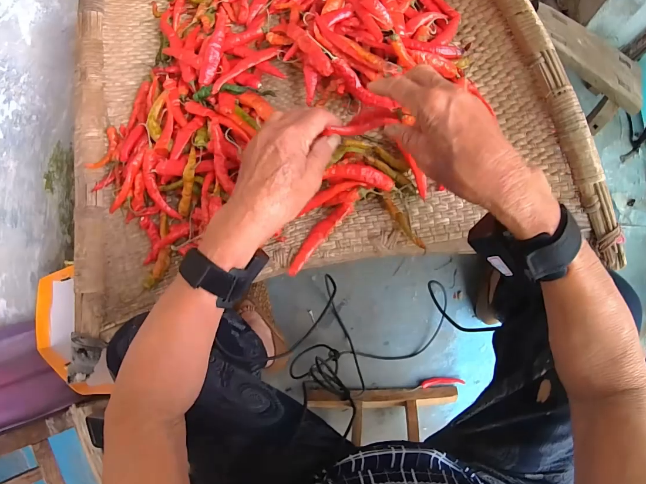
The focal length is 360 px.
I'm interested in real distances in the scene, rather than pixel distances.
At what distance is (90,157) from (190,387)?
315mm

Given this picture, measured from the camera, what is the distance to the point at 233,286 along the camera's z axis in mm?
278

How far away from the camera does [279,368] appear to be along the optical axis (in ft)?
2.279

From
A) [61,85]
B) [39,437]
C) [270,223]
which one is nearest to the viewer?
[270,223]

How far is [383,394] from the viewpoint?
2.256 feet

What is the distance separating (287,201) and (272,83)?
230 millimetres

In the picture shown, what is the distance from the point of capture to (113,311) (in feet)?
1.260

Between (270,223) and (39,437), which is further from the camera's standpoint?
(39,437)

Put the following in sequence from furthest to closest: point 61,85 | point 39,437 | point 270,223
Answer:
point 61,85
point 39,437
point 270,223

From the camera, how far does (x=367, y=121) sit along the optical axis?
0.333 meters

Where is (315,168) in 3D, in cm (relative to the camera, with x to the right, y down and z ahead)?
(-0.6, -6.3, 30.4)

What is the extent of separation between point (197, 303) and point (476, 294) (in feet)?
1.932

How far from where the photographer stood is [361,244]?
0.382m

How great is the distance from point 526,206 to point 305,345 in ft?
1.920

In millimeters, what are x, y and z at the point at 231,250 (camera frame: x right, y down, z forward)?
(-69, 6, 269)

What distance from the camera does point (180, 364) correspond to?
0.256 metres

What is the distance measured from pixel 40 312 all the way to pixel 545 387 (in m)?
0.764

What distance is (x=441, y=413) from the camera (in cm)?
67.7

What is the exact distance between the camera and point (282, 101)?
0.430 metres

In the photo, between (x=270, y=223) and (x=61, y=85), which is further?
(x=61, y=85)

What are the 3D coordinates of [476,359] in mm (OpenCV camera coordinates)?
(333, 241, 693)

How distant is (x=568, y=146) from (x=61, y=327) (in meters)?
0.836
